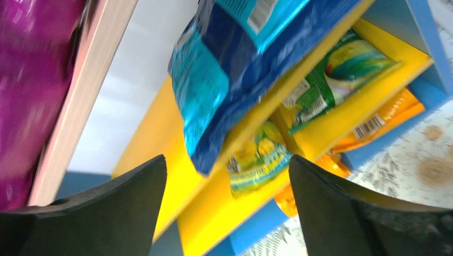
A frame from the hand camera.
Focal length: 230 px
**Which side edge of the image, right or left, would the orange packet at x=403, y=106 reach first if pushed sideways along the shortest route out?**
right

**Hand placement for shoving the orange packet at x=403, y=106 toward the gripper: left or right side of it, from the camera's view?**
right

